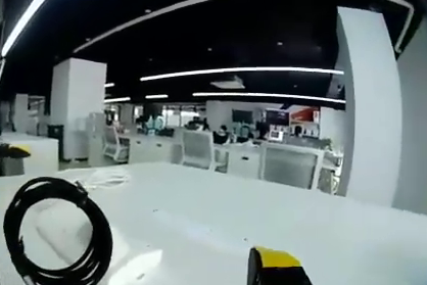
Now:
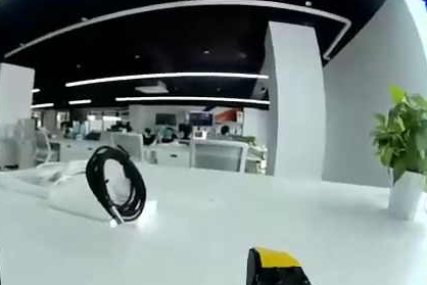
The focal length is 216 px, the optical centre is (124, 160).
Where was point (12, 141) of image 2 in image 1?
[84, 134]
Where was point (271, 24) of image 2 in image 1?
[340, 10]
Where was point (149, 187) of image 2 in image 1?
[188, 208]
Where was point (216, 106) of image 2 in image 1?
[292, 104]
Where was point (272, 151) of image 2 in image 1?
[348, 159]
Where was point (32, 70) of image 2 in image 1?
[103, 65]
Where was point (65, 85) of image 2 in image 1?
[140, 79]
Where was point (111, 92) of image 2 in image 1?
[188, 87]
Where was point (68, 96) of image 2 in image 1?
[144, 90]
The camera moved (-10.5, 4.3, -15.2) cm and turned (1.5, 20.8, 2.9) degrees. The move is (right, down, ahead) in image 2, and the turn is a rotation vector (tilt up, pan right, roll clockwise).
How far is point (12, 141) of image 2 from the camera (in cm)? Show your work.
In image 1: (84, 134)
Lens distortion: too large to triangulate
Depth by eye ≈ 427.9 cm
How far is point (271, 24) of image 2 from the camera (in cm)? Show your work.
In image 1: (340, 10)
Lens distortion: too large to triangulate
Depth by eye ≈ 189.1 cm
